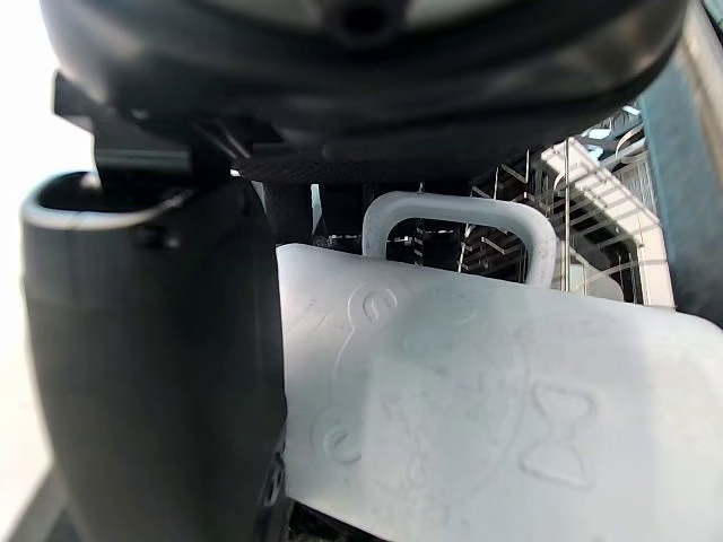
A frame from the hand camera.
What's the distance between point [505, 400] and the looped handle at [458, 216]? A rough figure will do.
2 inches or so.
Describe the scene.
A white board-like object with a looped handle and raised markings, including an hourglass-like shape, fills the lower right. Behind it are metal wire racks and a pale slatted piece. Dark gripper parts cover the left side and the top of the view.
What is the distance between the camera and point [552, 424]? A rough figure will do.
It's 3 inches away.
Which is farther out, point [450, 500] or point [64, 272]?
Point [450, 500], by depth.
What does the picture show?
A close wrist-camera view of a white, handled, board-like object in front of wire racks, with black gripper parts in the foreground.
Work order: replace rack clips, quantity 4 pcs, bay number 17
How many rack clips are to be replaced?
4 pcs
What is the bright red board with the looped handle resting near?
The board is white, not red, and it is near wire racks.
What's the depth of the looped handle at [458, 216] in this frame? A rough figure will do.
The camera is 4 inches from the looped handle at [458, 216].
